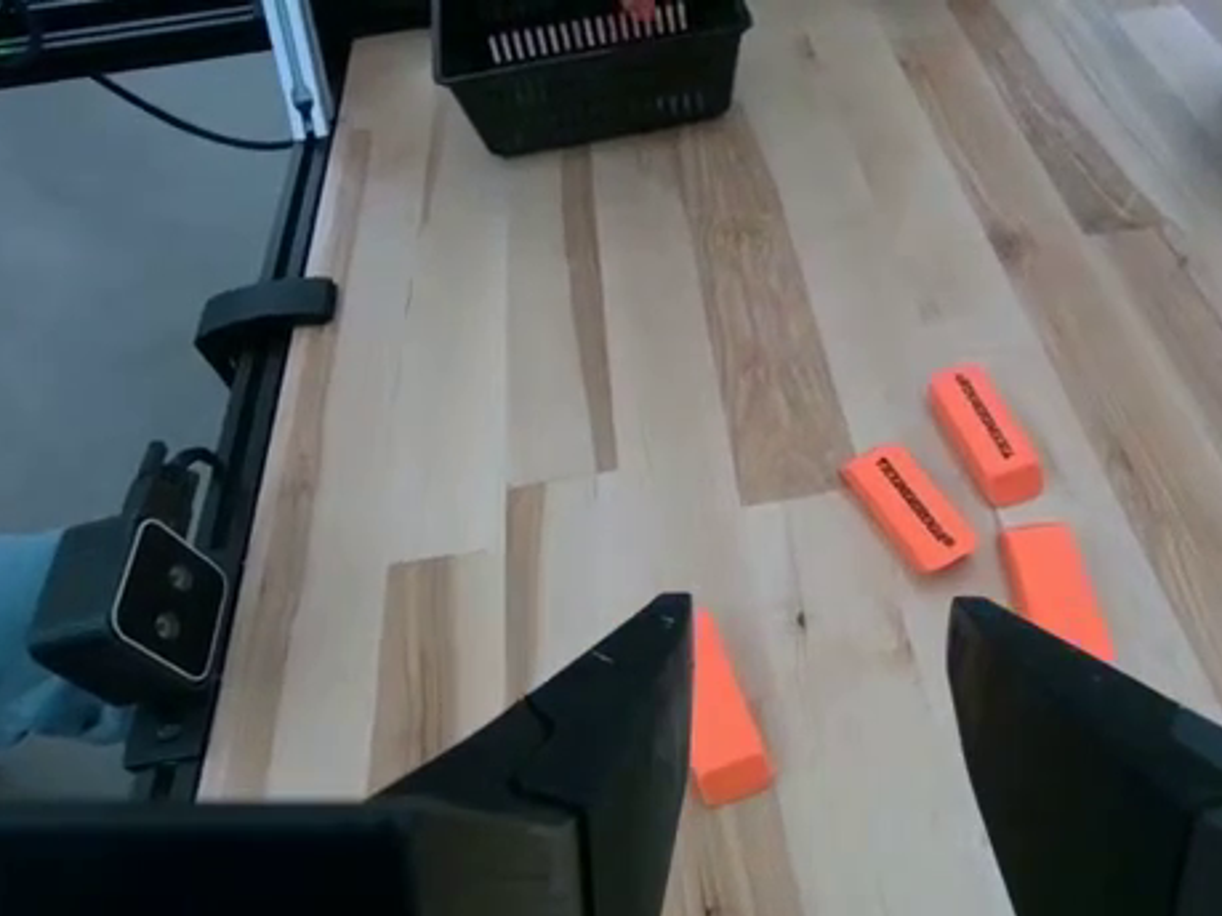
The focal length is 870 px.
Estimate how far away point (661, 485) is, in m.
0.326
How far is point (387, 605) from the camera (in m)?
0.303
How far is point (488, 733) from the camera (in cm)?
7.0
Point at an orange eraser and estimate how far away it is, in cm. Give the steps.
Location: (981, 424)
Opposite edges: (945, 371), (1027, 499)
Apparent size = √((1027 − 945)² + (499 − 371)²) = 152 px
Actual size ≈ 5.9 cm
Depth = focal length × actual size ÷ apparent size = 870 × 5.9 ÷ 152 = 33.8 cm
